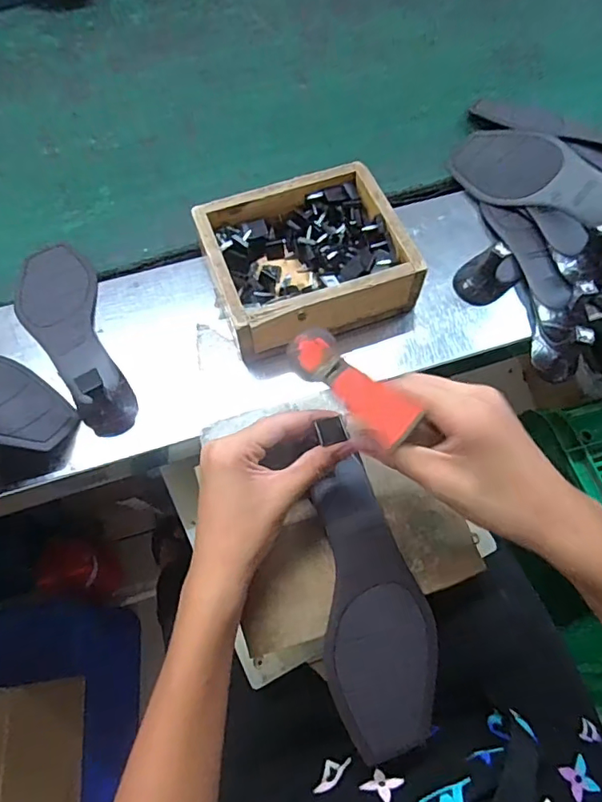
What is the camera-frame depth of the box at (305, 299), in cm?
48.9
